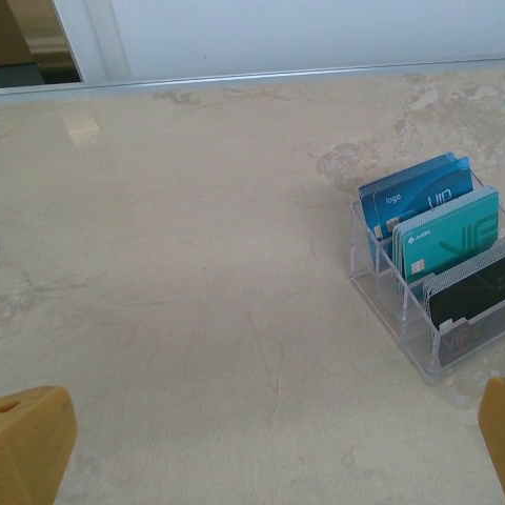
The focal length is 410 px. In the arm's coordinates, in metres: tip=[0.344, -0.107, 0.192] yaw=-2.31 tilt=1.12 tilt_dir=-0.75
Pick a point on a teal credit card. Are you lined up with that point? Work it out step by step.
Teal credit card: at (457, 230)
Spot straight below the gripper: (261, 498)
Gap right in the image ≈ 0.129 m
Gap up in the image ≈ 0.152 m
Image right, in the arm's axes = (cos(yaw), sin(yaw)) = (cos(-2.31), sin(-2.31)) = (-0.674, -0.739)
Image up, in the arm's axes = (-sin(yaw), cos(yaw)) = (0.739, -0.674)
Move = gap right × image right + gap up × image up = 0.129 × (-0.674, -0.739) + 0.152 × (0.739, -0.674) = (0.025, -0.198) m
Target = tip + move = (0.344, -0.107) + (0.025, -0.198) = (0.369, -0.305) m
Distance to move = √(0.025² + (-0.198)²) = 0.200 m
Lined up (within 0.02 m)? 0.200 ≥ 0.02, so no
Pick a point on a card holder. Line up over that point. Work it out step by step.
Card holder: at (433, 349)
Spot straight below the gripper: (261, 498)
Gap right in the image ≈ 0.108 m
Gap up in the image ≈ 0.079 m
Image right, in the arm's axes = (cos(yaw), sin(yaw)) = (cos(-2.31), sin(-2.31)) = (-0.674, -0.739)
Image up, in the arm's axes = (-sin(yaw), cos(yaw)) = (0.739, -0.674)
Move = gap right × image right + gap up × image up = 0.108 × (-0.674, -0.739) + 0.079 × (0.739, -0.674) = (-0.014, -0.133) m
Target = tip + move = (0.344, -0.107) + (-0.014, -0.133) = (0.330, -0.240) m
Distance to move = √((-0.014)² + (-0.133)²) = 0.134 m
Already lined up (within 0.02 m)? 0.134 ≥ 0.02, so no
